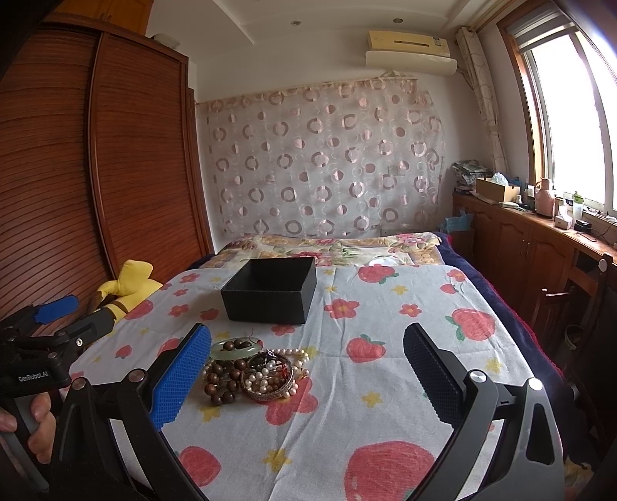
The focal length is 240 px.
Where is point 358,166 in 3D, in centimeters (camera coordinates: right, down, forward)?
(46.6, -84.3, 200.0)

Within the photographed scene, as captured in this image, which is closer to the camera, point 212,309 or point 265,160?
point 212,309

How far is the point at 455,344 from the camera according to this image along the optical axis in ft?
0.824

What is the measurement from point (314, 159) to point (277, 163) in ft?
1.145

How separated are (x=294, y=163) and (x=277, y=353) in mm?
2071

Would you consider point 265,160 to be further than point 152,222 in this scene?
Yes

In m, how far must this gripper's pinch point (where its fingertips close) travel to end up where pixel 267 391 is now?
0.146

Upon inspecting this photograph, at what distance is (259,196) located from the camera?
2.232 metres

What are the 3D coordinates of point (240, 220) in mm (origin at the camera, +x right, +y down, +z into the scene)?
(-686, -402, 2344)

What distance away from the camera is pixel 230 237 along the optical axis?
7.957 ft

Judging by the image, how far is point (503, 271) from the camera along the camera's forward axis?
1.206m

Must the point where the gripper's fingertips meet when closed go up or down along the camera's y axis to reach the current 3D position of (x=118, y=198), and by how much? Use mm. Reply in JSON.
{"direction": "up", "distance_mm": 299}

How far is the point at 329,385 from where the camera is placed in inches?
9.16

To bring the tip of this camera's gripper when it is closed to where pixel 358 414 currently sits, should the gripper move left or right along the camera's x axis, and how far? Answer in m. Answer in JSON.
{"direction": "right", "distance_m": 0.049}

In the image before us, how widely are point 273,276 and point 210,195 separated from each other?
2177mm

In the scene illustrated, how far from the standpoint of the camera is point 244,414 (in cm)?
20.1

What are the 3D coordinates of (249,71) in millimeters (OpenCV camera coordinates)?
(-578, -1887, 1766)

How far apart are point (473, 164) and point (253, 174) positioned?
7.056ft

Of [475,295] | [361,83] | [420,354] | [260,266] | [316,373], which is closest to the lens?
[420,354]

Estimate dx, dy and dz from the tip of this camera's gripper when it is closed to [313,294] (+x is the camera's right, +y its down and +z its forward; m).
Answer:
(0.010, 0.025, 0.287)

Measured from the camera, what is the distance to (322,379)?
24.2 cm

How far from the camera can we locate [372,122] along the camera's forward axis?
182.1 cm

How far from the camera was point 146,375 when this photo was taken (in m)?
0.061

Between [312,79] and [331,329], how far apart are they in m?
2.277

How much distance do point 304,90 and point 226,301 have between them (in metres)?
2.182

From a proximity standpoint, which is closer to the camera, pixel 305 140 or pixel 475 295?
pixel 475 295

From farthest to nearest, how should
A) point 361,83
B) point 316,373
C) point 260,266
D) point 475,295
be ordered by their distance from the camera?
point 361,83 > point 260,266 > point 475,295 > point 316,373
